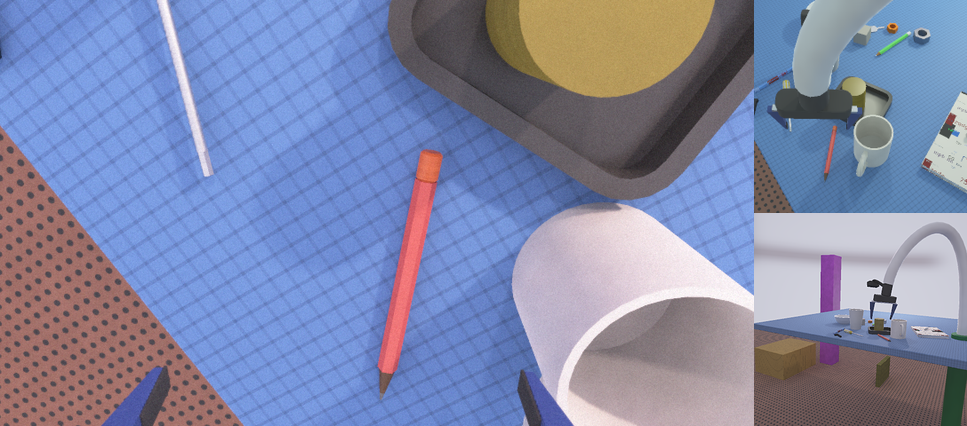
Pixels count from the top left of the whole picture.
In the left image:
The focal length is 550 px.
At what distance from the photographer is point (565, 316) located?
17.1cm

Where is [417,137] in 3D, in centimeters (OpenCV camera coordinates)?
(1.6, -3.0, 22.0)

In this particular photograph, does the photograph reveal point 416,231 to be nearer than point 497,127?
No

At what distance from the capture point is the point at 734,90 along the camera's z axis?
7.48 inches

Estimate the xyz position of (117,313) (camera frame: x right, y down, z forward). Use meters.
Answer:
(-0.610, 0.238, 1.303)

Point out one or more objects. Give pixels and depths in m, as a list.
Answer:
- screwdriver [184, 85]: 0.209 m
- mug [647, 346]: 0.229 m
- tray [594, 127]: 0.212 m
- pencil [409, 264]: 0.228 m
- cylinder [597, 40]: 0.140 m

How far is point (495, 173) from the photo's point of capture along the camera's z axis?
0.22 meters

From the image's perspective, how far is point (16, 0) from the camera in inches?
8.35

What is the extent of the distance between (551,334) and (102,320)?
1.35 m

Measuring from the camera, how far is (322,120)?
0.22 m

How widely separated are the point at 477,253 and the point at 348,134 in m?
0.07

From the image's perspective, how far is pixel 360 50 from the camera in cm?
21.1

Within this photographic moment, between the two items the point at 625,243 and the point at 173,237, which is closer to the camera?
the point at 625,243

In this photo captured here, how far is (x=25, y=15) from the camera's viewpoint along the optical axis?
21.4 centimetres

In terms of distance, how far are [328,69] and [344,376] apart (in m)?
0.14

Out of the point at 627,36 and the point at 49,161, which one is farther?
the point at 49,161

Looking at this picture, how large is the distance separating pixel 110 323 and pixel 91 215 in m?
1.22

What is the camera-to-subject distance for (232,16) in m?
0.21
